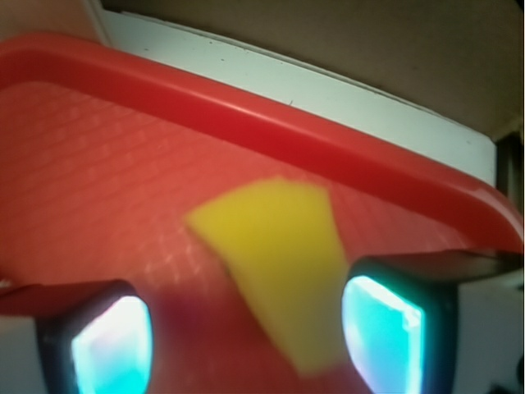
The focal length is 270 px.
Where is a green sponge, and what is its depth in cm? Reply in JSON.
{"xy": [280, 262], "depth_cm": 10.6}
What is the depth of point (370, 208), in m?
0.115
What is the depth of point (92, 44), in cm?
11.3
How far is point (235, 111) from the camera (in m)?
0.106
